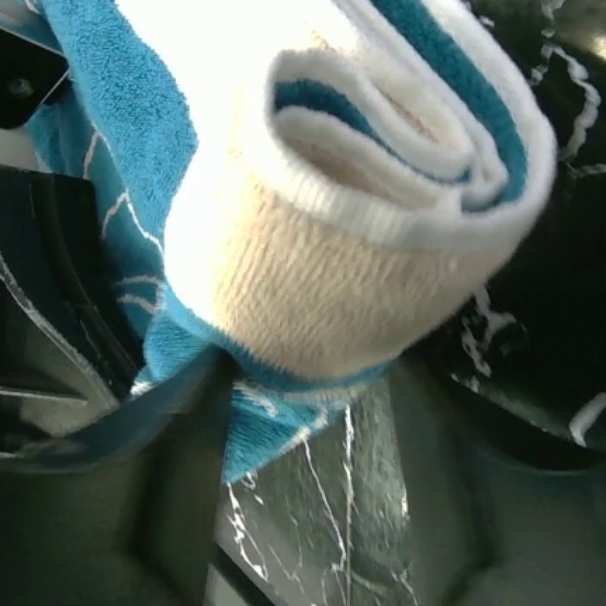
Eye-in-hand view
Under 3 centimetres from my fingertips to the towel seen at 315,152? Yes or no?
No
